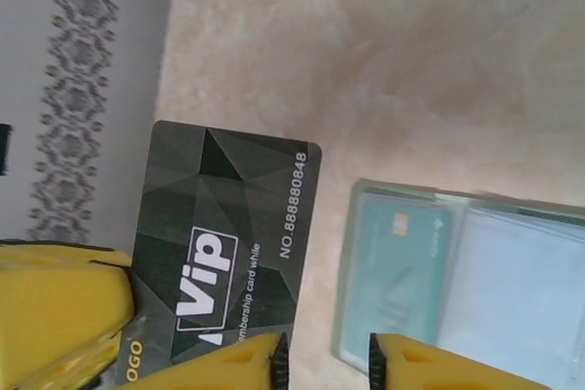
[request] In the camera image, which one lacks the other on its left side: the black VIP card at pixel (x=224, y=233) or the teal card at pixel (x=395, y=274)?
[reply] the black VIP card
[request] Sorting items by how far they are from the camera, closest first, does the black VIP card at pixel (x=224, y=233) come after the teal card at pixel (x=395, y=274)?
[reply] no
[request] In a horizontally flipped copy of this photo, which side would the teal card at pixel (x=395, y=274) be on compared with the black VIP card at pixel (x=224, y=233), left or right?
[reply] left
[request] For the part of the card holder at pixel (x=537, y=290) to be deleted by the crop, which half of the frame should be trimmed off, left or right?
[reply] right
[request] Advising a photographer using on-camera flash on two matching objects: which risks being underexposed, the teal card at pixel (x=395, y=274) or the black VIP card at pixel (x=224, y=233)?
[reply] the teal card
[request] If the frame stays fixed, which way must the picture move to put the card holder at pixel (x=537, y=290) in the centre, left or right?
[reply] left
